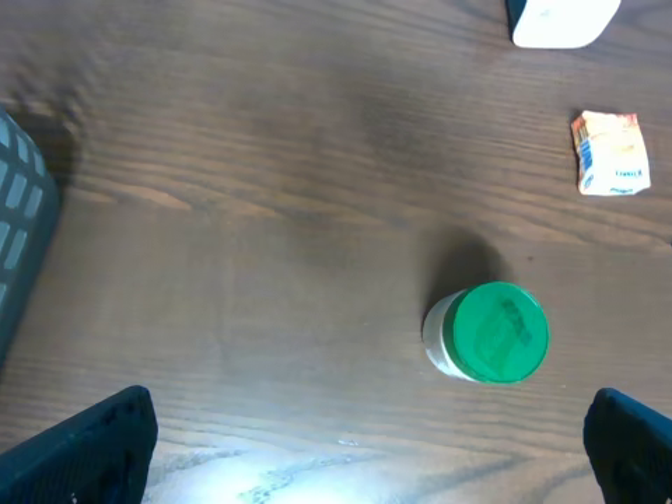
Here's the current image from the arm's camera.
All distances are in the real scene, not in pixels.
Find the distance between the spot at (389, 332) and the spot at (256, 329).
about 10.6 centimetres

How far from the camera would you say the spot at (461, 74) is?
about 42.0 centimetres

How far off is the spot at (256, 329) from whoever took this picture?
about 36.2 centimetres

